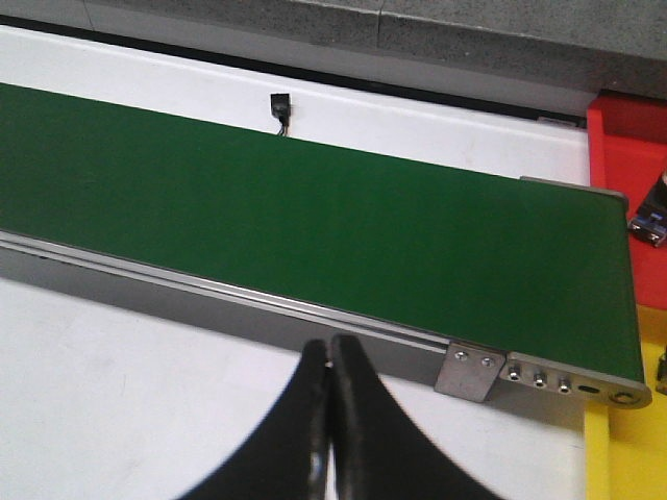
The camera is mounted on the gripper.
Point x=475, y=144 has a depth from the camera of 0.52 metres.
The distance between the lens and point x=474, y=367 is 0.32 metres.
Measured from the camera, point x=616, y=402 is 0.30 metres away.
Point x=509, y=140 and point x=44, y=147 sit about 0.42 metres from each other.
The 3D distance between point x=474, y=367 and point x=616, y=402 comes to 0.08 metres.
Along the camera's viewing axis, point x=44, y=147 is 0.41 metres out.
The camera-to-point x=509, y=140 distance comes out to 0.52 metres.
